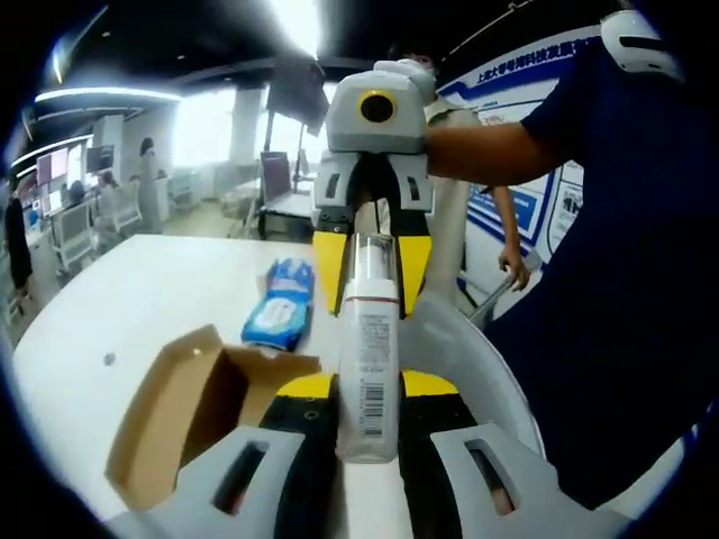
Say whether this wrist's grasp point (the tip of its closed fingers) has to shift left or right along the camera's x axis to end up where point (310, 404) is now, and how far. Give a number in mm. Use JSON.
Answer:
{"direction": "left", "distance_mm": 19}

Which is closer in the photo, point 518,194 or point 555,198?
point 555,198

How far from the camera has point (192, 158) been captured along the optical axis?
346.2cm

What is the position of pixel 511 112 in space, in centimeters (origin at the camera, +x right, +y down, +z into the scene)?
(125.6, -135.3, 145.8)

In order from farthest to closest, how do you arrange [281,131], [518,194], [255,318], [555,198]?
[281,131] → [518,194] → [555,198] → [255,318]

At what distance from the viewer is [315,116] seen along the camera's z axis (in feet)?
3.419

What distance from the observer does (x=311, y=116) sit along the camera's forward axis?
3.279 feet

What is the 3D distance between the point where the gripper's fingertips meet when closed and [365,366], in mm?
29

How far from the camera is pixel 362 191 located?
18.4cm

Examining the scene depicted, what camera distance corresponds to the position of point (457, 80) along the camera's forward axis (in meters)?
2.234

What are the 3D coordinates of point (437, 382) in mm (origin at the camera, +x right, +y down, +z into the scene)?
(30, 49, 90)

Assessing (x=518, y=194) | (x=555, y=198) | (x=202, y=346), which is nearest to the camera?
(x=202, y=346)

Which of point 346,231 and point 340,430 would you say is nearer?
point 340,430

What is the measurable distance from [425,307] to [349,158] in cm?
31.5

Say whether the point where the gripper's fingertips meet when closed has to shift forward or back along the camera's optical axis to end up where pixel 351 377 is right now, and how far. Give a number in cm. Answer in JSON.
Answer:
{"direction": "back", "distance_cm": 3.0}

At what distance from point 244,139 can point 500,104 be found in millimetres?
4420

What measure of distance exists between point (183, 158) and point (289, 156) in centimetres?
436.5

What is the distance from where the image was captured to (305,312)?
484 mm

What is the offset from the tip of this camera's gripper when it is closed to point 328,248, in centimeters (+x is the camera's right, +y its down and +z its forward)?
(-2.0, -6.1, 1.1)

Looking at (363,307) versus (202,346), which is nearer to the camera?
(363,307)

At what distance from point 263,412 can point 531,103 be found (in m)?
2.299

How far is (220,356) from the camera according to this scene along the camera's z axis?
281 millimetres

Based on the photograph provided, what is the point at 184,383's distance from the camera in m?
0.245

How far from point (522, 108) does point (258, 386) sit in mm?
2327

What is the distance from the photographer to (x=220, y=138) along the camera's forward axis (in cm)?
356.6

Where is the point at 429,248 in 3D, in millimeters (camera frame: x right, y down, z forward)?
(37, -11, 137)

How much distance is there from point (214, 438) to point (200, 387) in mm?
75
